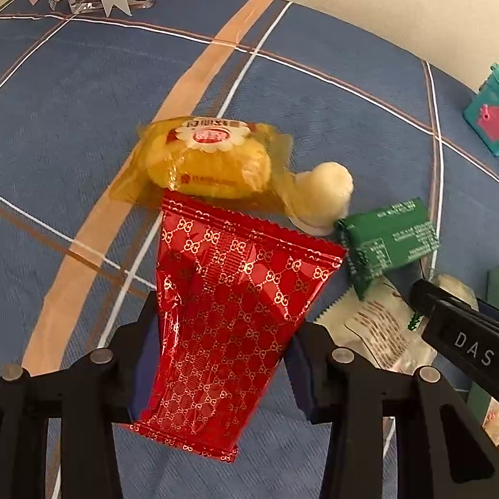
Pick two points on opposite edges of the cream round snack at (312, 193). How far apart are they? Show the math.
Physical size: about 4.0 cm
Opposite edges: (291, 183), (349, 210)
Size in the image = sqrt((349 - 291)^2 + (210 - 183)^2) = 64 px
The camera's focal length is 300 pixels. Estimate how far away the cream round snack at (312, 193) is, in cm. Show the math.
Depth = focal length * physical size / size in the image = 300 * 4.0 / 64 = 18.8 cm
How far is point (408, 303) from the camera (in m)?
0.175
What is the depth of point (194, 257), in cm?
9.7
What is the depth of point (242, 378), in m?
0.099
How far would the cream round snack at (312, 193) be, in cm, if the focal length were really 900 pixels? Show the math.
Depth = focal length * physical size / size in the image = 900 * 4.0 / 64 = 56.2 cm
